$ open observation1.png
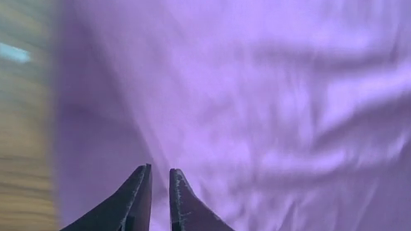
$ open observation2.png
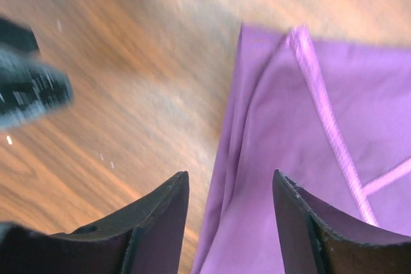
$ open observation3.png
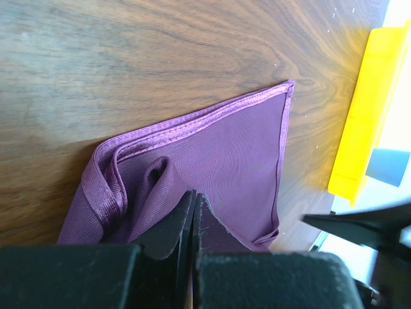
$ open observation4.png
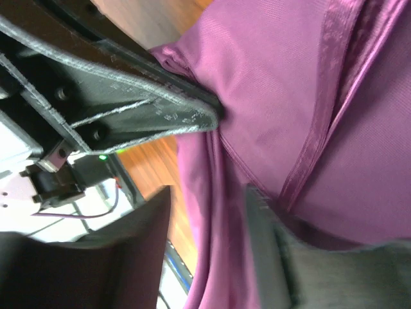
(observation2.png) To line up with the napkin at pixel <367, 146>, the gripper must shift right.
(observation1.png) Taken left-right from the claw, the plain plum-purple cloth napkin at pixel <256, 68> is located 5.7 centimetres to the right.
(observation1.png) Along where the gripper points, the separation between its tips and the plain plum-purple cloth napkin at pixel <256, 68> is 7.6 centimetres.
